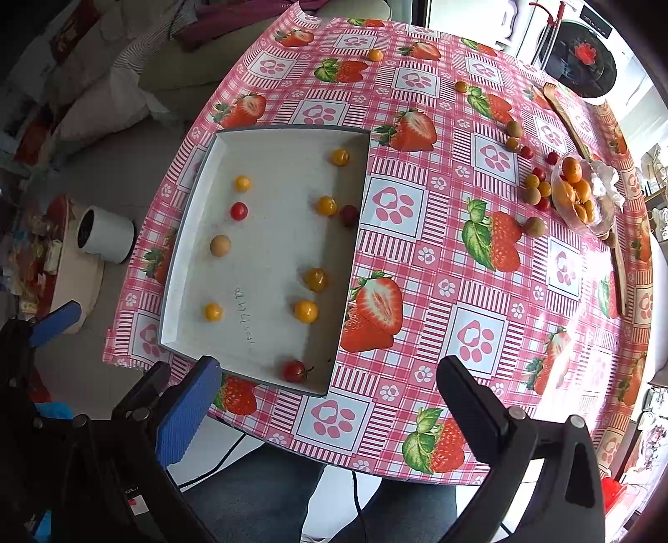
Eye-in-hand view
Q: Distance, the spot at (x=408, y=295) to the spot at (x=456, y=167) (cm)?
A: 17.8 cm or so.
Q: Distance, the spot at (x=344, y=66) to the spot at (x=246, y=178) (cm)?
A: 27.7 cm or so.
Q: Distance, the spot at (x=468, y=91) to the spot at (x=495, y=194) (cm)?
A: 20.8 cm or so.
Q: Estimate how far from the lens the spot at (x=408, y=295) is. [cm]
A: Depth: 26.2 cm.
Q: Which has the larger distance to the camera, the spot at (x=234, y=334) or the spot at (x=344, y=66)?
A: The spot at (x=344, y=66) lies farther out.
